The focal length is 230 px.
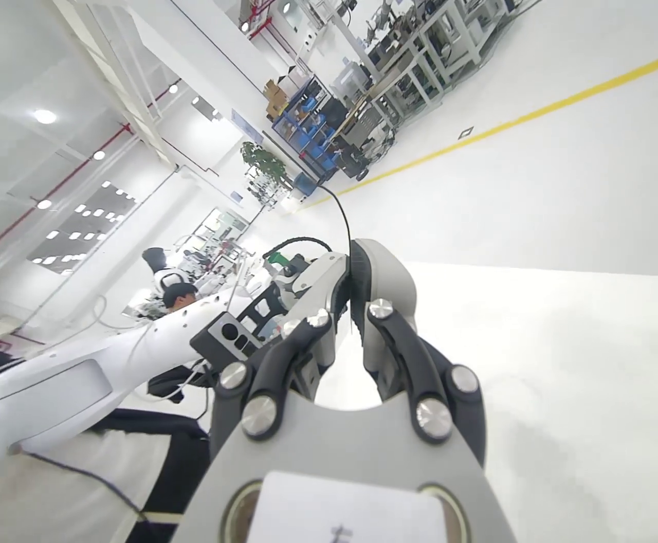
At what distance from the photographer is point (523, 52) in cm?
233.5

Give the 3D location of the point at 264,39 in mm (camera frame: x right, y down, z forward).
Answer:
(-2351, -5986, 6385)

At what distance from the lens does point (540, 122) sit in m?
1.58

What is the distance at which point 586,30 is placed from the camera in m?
1.81

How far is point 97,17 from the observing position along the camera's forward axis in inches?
159.82

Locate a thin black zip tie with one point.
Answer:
(344,215)

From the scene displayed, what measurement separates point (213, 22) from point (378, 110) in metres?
4.15

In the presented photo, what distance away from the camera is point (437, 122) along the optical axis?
9.466ft

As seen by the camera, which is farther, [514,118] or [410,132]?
[410,132]

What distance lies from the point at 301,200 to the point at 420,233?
18.093ft

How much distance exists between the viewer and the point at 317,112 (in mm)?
5379

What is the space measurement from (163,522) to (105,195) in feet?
27.21

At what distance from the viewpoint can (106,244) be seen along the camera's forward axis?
5.63 metres

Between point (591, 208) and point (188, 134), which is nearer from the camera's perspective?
point (591, 208)

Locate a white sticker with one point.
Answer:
(350,509)

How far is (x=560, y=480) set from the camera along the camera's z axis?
0.24 metres

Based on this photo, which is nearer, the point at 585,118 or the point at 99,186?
the point at 585,118

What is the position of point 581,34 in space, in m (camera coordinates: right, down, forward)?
(1.868, -1.761, 1.817)

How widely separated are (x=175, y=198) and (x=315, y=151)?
4141 mm
